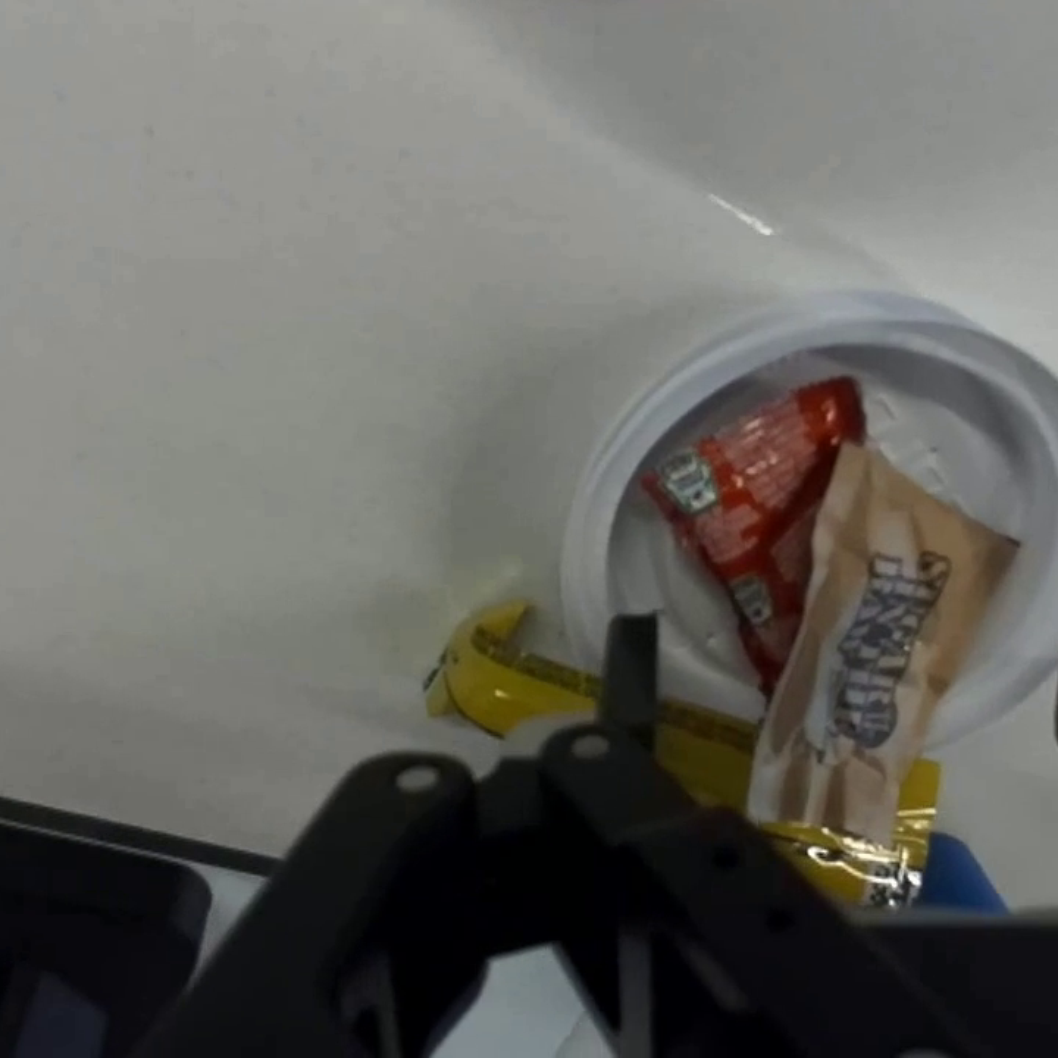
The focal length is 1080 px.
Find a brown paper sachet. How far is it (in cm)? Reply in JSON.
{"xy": [908, 560], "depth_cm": 17.8}
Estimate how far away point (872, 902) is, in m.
0.191
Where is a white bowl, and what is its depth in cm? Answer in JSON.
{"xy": [980, 423], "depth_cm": 17.6}
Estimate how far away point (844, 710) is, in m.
0.179
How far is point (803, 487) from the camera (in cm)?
17.0
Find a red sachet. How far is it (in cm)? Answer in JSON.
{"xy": [739, 487], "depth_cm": 16.8}
